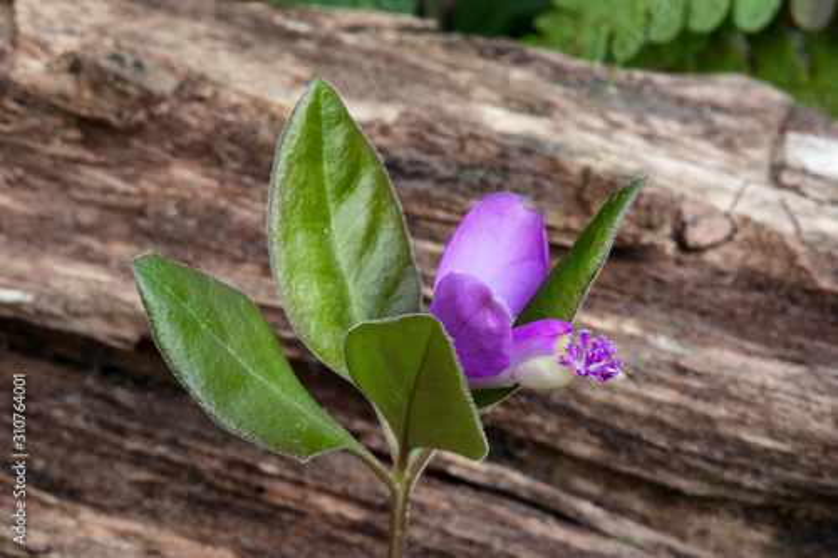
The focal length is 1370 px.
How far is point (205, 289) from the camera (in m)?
0.11
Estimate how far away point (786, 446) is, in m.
0.14
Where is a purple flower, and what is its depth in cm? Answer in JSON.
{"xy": [500, 295], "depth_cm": 11.0}
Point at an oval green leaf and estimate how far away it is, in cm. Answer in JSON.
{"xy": [336, 230], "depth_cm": 12.1}
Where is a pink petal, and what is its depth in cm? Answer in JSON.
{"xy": [500, 248], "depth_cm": 11.4}
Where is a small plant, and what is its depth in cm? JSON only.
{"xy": [379, 310], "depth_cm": 12.1}
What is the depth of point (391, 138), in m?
0.16
